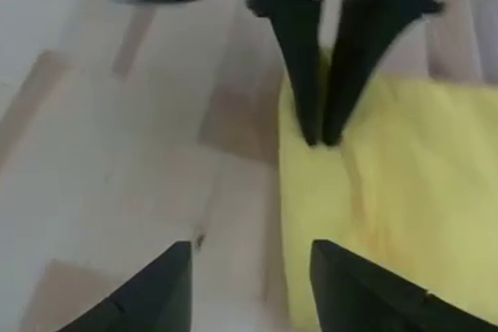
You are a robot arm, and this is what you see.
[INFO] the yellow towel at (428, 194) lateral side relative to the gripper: right
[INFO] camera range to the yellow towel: 22 centimetres
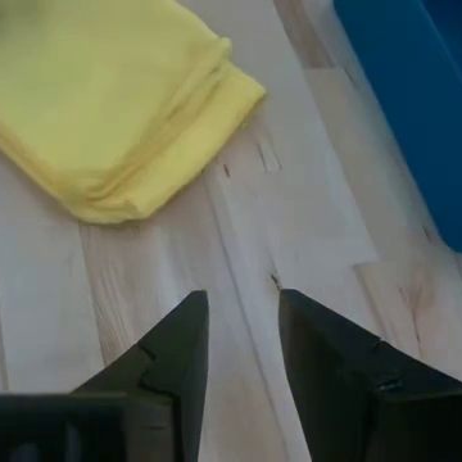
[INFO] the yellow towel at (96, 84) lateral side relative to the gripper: left
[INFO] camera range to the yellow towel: 24 centimetres
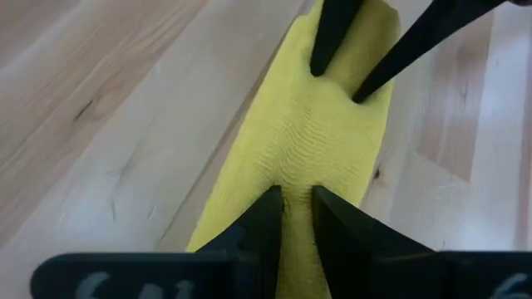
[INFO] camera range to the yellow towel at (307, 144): 10 centimetres
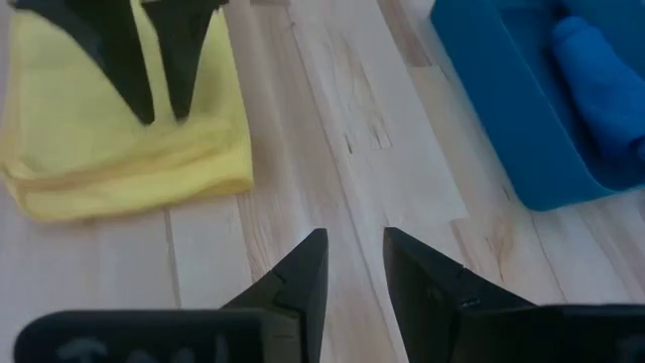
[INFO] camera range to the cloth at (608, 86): 30 centimetres
